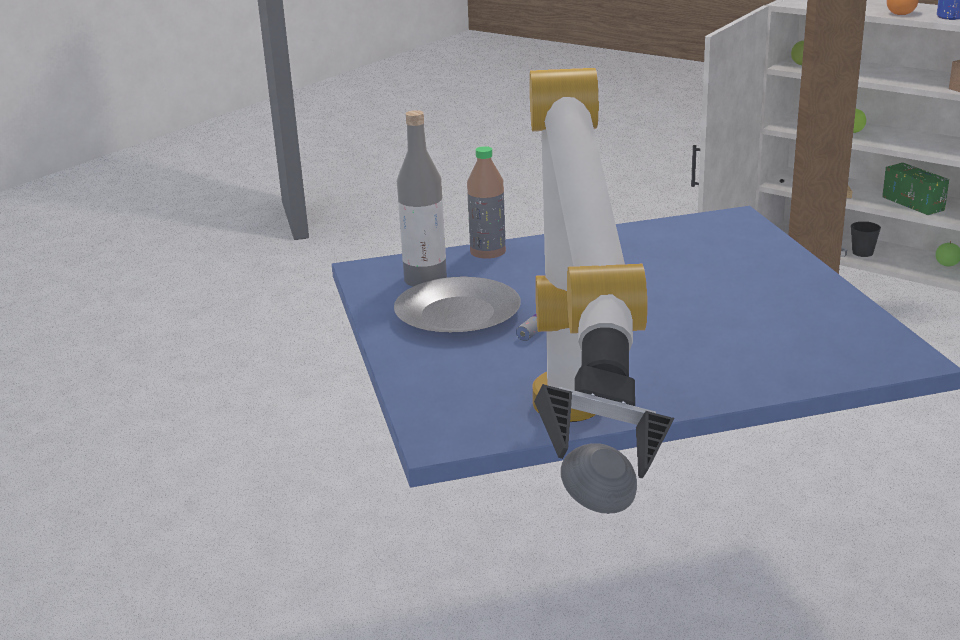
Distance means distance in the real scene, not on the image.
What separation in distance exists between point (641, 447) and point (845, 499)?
1452mm

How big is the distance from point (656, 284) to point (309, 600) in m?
0.90

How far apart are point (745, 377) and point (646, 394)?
0.15m

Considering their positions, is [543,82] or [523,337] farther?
[523,337]

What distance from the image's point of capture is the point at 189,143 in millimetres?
4892

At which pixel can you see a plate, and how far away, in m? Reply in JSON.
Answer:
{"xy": [457, 304], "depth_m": 2.023}

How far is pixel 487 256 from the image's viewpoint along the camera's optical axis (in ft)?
7.21

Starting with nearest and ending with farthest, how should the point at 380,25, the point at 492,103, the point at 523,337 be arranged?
the point at 523,337, the point at 492,103, the point at 380,25

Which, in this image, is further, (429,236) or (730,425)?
(429,236)

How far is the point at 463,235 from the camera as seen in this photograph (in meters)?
3.91

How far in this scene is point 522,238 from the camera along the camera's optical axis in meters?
2.28

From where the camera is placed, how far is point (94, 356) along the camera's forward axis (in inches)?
128.27

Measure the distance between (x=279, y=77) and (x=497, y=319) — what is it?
6.560 feet

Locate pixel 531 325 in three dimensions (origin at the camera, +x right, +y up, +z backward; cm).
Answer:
(8.1, -0.9, -190.0)

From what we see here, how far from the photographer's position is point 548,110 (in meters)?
1.54

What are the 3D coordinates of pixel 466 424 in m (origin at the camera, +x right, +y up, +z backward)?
(-0.019, -0.146, -1.687)

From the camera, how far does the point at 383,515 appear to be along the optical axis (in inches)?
100.60

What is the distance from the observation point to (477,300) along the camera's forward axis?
6.672 ft
